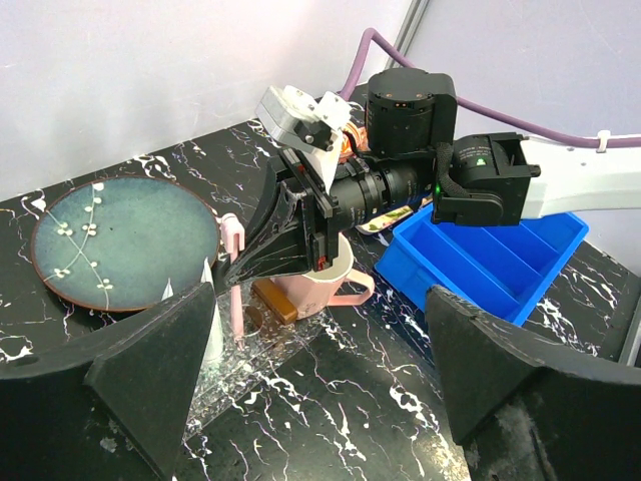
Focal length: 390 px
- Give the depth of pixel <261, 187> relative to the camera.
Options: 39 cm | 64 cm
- 64 cm
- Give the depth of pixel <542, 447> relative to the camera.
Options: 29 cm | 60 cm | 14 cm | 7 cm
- 7 cm
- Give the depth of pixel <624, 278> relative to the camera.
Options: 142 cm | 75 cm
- 75 cm
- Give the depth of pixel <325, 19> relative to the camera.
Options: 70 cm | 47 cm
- 70 cm
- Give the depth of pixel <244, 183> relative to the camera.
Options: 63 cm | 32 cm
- 63 cm
